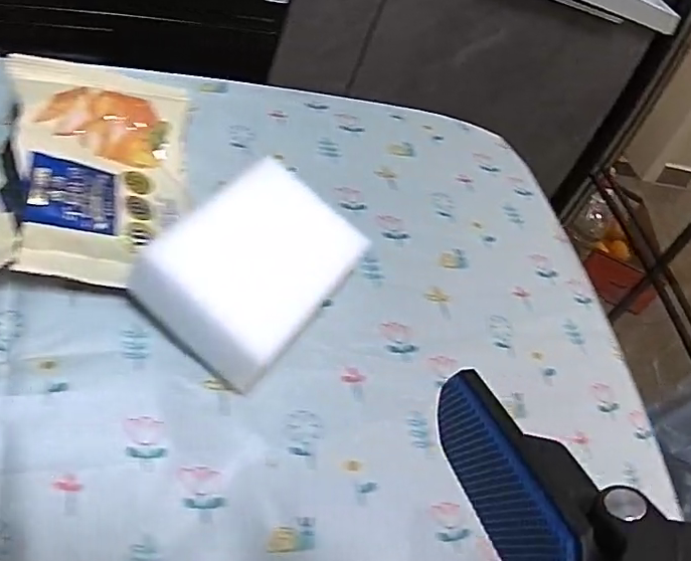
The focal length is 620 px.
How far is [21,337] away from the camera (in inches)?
9.49

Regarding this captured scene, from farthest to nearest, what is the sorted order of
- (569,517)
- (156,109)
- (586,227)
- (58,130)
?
(586,227) → (156,109) → (58,130) → (569,517)

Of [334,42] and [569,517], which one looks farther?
[334,42]

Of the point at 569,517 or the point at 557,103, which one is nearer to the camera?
the point at 569,517

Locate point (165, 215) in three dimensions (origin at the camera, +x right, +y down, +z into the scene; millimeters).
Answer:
(-88, -31, 292)

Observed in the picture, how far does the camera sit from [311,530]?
23.8cm

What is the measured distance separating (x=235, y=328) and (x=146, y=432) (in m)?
0.057

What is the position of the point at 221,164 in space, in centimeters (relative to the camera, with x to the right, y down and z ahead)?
(-7.2, -6.8, 35.2)

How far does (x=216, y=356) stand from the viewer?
25.4 cm

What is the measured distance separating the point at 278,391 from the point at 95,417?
0.266 ft

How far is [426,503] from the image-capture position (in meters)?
0.264

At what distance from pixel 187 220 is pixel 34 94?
0.120 metres

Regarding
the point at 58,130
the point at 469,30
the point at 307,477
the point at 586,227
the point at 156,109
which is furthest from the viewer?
the point at 586,227

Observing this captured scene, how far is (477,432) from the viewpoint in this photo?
10.8 centimetres

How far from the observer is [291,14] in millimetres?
732

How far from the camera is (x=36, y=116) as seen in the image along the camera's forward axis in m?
0.270

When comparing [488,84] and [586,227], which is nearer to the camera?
[488,84]

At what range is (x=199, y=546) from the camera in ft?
0.714

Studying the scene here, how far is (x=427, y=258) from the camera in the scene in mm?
361

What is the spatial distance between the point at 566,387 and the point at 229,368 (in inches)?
7.66

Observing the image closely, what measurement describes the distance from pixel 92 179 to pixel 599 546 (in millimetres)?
265

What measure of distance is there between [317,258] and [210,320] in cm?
6.4

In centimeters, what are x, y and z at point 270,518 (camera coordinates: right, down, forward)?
(-2.6, 9.6, 23.5)
